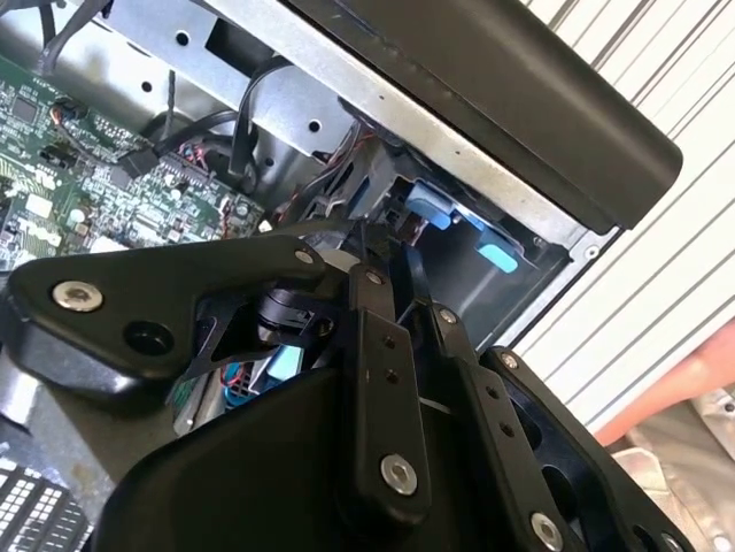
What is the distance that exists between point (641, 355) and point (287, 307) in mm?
406

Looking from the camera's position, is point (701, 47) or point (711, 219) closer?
point (701, 47)

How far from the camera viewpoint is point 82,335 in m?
0.061

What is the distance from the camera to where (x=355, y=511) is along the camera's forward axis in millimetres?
60

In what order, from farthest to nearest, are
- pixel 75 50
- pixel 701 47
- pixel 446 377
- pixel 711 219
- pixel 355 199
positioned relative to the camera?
pixel 711 219
pixel 701 47
pixel 75 50
pixel 355 199
pixel 446 377

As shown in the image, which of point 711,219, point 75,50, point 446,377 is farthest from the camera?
point 711,219

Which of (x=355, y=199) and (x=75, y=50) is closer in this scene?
(x=355, y=199)

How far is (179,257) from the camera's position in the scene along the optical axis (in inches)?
3.39

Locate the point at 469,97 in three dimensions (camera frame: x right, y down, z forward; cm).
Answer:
(2.9, -5.0, 12.9)

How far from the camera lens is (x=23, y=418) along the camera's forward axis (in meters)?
0.065

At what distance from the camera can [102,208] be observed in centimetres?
28.8

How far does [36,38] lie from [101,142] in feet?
0.204

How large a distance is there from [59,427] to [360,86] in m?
0.106

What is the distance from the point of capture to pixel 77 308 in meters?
0.065

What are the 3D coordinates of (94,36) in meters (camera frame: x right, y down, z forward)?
(-0.154, -0.135, 0.255)

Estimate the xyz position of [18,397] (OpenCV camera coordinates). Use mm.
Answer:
(-49, 17, 64)

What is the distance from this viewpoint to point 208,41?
0.181m

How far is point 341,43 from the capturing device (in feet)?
0.398

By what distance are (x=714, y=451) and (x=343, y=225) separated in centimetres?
73.8

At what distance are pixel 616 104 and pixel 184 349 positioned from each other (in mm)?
141

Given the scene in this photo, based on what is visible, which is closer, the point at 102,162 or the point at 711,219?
the point at 102,162

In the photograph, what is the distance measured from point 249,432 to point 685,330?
0.445 m

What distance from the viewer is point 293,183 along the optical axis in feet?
0.998
